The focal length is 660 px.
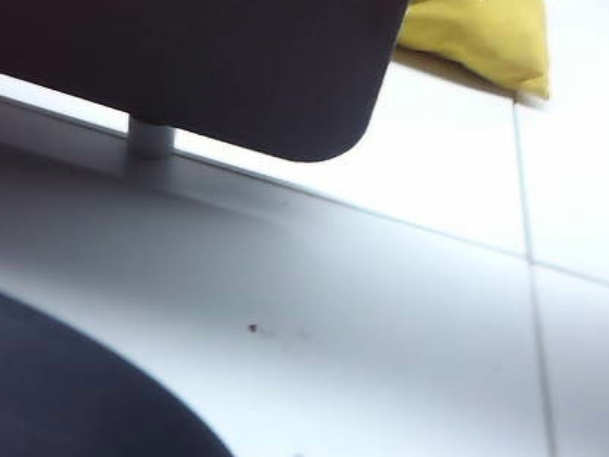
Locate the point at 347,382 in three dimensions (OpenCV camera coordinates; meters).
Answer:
(0.016, 0.059, 0.253)

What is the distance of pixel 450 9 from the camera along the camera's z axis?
463 mm

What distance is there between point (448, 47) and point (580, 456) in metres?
0.31

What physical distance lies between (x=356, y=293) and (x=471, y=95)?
0.782ft

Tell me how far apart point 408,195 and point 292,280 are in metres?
0.10

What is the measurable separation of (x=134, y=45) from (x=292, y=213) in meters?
0.10

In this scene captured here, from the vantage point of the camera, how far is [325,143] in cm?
30.3

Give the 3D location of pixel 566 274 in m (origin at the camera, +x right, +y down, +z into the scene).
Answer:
(0.132, 0.023, 0.333)

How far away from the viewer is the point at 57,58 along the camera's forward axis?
302 mm

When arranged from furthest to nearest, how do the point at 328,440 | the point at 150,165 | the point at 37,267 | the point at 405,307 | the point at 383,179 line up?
the point at 383,179 → the point at 150,165 → the point at 405,307 → the point at 37,267 → the point at 328,440

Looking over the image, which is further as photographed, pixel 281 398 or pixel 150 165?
pixel 150 165

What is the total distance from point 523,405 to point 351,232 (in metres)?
0.11

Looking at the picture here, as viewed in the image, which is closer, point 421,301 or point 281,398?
point 281,398

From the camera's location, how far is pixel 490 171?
395 millimetres

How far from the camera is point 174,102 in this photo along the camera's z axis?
304mm

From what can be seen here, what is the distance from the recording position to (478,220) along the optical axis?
353 millimetres

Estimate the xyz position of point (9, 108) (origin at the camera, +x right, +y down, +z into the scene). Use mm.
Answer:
(-152, -62, 347)

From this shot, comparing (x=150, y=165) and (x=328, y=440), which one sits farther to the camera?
(x=150, y=165)

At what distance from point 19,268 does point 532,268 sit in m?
0.24

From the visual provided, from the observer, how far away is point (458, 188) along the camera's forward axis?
37.3cm

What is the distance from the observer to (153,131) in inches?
12.75

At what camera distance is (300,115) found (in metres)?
0.29

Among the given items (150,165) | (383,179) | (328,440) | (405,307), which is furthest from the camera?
(383,179)
